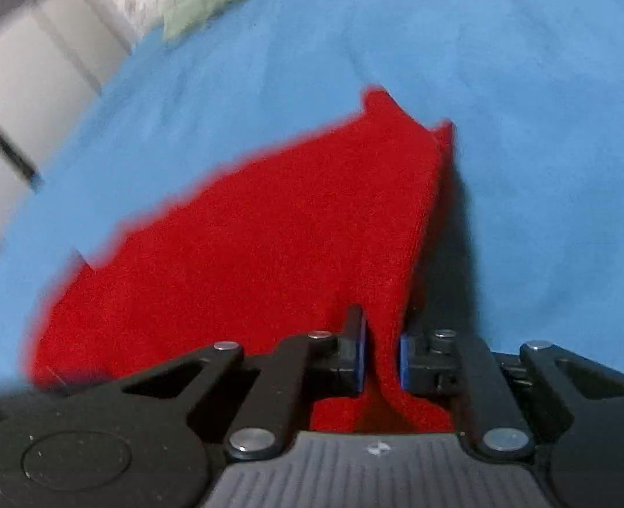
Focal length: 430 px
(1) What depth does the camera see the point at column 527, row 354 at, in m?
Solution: 0.083 m.
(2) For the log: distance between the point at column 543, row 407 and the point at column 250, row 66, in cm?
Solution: 55.4 cm.
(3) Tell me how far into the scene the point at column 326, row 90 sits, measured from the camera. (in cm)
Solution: 37.4 cm.
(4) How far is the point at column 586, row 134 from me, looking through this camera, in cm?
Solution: 19.1 cm.
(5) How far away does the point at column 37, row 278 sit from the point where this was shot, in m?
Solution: 0.511 m.
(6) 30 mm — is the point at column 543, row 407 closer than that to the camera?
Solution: No.
